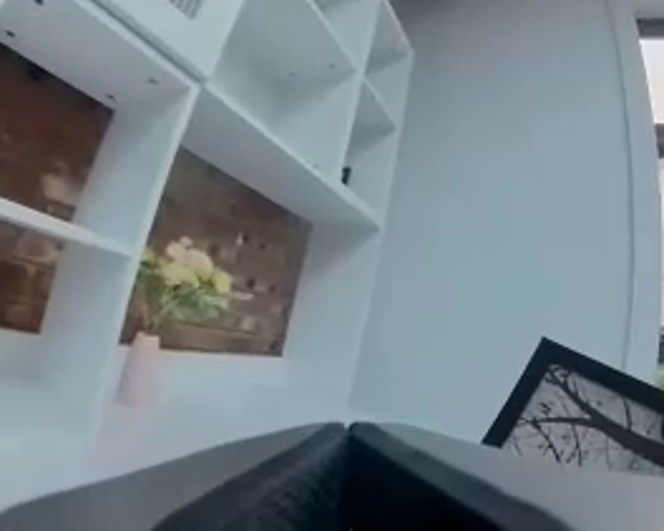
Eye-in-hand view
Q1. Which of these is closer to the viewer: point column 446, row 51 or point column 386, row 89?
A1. point column 386, row 89

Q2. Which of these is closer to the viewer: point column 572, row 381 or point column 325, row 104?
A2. point column 572, row 381

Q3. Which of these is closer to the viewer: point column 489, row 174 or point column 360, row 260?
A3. point column 360, row 260

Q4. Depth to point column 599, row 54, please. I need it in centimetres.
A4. 113.3 centimeters

